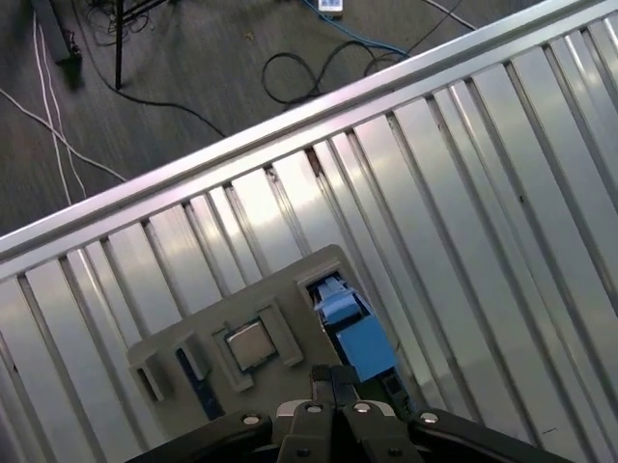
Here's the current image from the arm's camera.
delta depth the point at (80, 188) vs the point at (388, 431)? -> ~107.1 centimetres
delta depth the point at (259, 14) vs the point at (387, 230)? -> ~84.5 centimetres
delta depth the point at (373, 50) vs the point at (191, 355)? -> ~89.0 centimetres
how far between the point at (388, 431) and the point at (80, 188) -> ~130.6 centimetres
